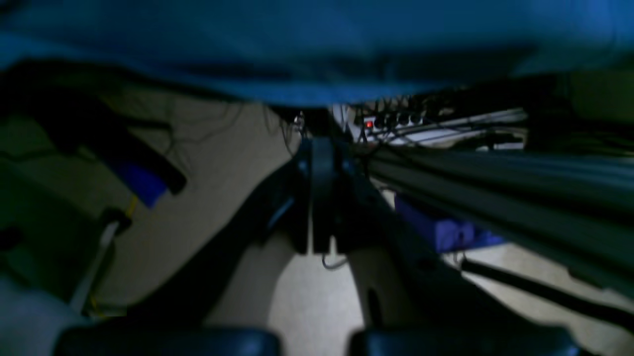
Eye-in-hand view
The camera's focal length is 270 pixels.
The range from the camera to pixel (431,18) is 17 centimetres.
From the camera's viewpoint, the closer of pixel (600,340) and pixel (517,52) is pixel (517,52).
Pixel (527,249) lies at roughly 19 centimetres from the camera.
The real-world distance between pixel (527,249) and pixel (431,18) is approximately 17 centimetres.
